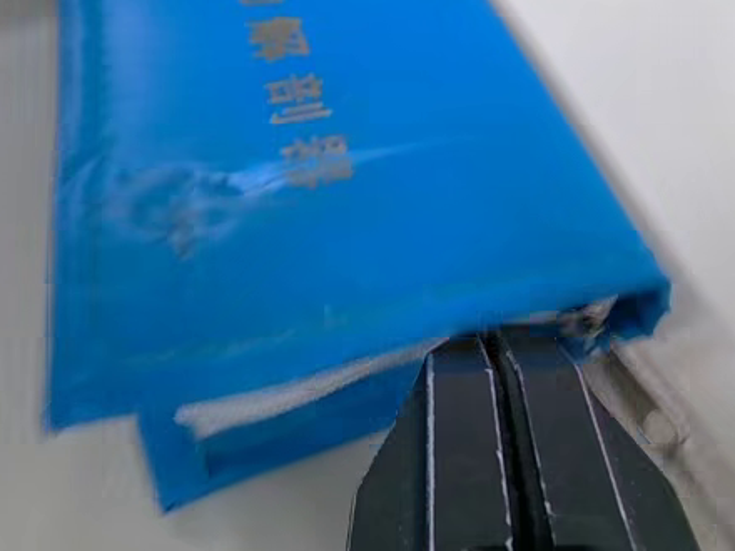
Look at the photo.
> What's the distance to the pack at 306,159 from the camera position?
Around 11 cm.
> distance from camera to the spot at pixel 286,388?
It's 9 cm away.
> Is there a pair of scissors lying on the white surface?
No, no scissors in view
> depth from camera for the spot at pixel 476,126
Approximately 11 cm.
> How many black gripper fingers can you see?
There are two black gripper fingers.
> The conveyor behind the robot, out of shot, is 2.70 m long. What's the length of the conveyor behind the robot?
The conveyor is 2.70 m long.
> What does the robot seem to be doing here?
Gripping a packet by its edge
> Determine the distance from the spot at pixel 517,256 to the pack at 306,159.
Around 4 cm, point to point.
